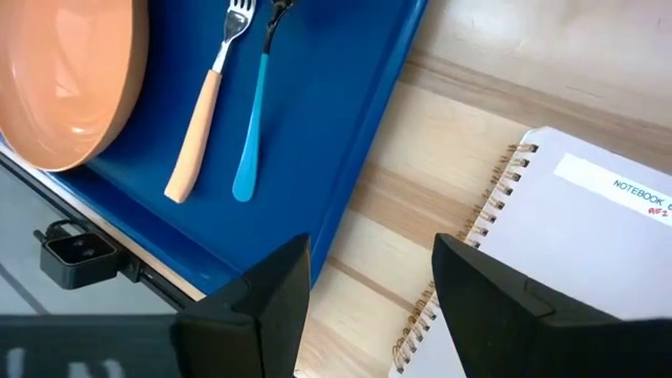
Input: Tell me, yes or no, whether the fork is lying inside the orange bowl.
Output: No, the fork is not inside the orange bowl.
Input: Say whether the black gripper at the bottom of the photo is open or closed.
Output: The gripper is open.
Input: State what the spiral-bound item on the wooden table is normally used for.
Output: It is normally used for writing notes.
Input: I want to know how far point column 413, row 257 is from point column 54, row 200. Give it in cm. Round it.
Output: 41 cm
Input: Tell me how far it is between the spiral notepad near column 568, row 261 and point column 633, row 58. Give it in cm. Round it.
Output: 11 cm
